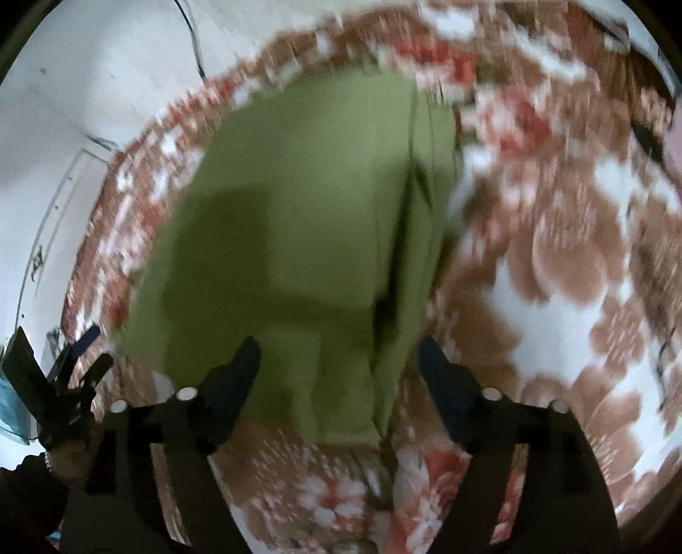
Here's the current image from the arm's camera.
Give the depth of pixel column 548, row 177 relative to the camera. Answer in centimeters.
Pixel column 548, row 177 sits about 19.8 cm away.
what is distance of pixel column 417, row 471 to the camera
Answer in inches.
About 6.2 in from the camera.
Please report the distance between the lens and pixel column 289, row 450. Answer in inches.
7.8 in.
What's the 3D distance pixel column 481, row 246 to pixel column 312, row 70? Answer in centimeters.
About 44.4 cm apart.
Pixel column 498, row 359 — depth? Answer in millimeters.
That's 172 mm.
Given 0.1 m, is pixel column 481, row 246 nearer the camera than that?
no
